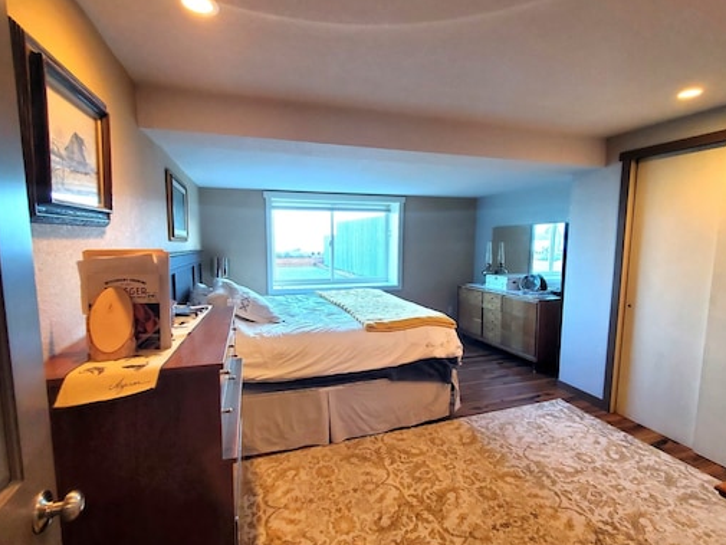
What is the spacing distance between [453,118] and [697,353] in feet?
7.64

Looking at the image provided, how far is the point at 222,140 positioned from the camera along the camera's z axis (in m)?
2.33

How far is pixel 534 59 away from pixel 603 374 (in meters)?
2.63

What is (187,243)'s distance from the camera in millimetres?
3580

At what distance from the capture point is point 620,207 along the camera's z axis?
291 cm

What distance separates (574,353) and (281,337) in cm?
270

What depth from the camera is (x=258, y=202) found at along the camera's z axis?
5038mm

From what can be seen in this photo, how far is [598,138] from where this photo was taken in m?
2.99

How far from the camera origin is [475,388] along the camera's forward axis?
353cm

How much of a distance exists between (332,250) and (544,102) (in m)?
3.76

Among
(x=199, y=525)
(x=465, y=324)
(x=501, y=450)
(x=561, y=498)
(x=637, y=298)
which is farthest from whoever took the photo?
(x=465, y=324)

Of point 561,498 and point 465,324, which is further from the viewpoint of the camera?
point 465,324

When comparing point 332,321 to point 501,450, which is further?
point 332,321

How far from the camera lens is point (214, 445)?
1.08 metres

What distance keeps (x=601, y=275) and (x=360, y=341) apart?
2.16 meters

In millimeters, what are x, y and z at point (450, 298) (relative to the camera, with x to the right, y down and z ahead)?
(1446, 436, 5934)

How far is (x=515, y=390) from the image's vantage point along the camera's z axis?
3.48 m

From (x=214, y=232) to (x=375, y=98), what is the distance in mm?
3402

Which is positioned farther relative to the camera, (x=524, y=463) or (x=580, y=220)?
(x=580, y=220)

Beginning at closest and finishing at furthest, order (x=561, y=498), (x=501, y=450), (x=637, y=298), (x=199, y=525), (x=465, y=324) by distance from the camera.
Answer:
(x=199, y=525) → (x=561, y=498) → (x=501, y=450) → (x=637, y=298) → (x=465, y=324)

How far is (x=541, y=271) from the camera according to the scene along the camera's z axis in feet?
15.3

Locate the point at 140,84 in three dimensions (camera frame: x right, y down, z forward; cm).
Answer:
(-119, -100, 206)

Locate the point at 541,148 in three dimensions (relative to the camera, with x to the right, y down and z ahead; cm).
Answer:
(137, -94, 280)
